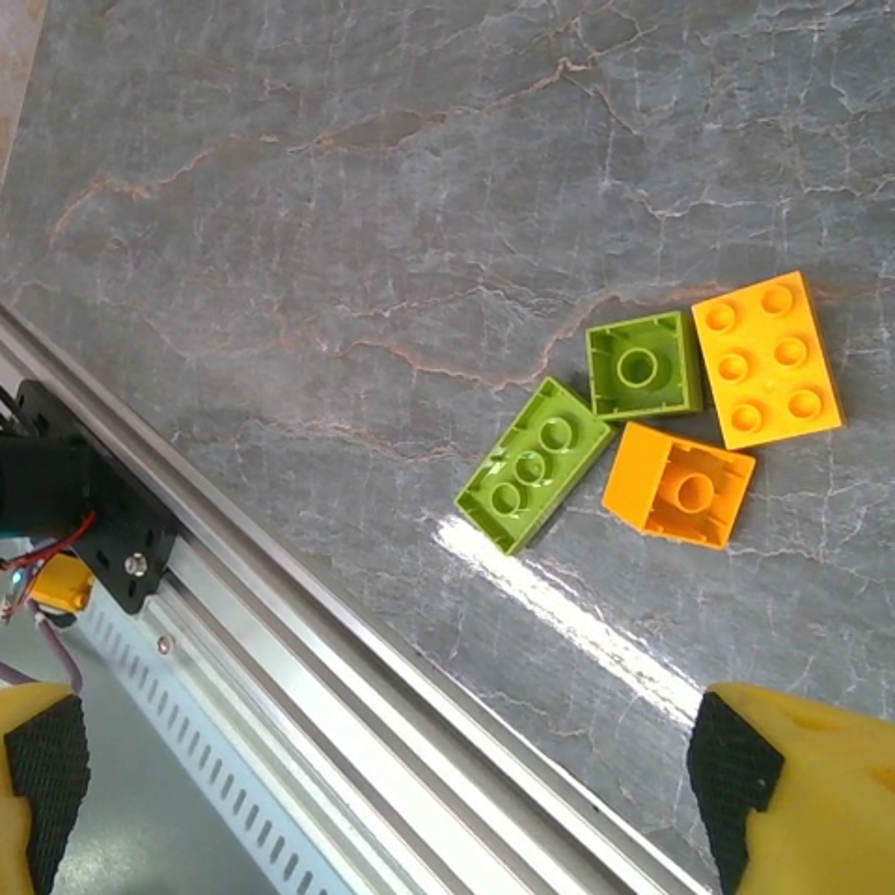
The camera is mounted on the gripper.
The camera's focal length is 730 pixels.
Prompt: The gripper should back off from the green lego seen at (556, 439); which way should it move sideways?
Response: Left

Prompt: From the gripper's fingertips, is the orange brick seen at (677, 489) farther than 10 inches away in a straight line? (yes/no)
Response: No

